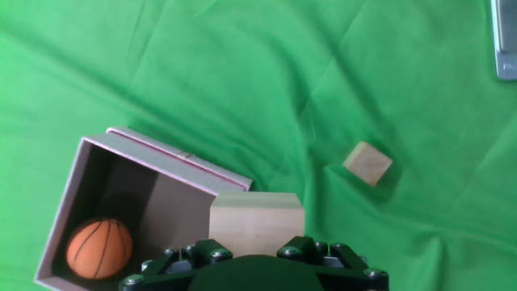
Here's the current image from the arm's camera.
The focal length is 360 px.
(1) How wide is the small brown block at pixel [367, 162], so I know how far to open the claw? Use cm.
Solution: 3.5 centimeters wide.
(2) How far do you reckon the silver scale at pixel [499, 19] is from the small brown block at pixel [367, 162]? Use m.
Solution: The distance is about 0.184 meters.
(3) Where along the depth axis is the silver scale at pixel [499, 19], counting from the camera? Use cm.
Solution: Depth: 34.5 centimeters.
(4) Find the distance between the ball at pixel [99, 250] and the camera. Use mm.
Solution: That's 341 millimeters.
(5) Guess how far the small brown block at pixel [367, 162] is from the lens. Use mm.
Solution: Its depth is about 348 millimeters.
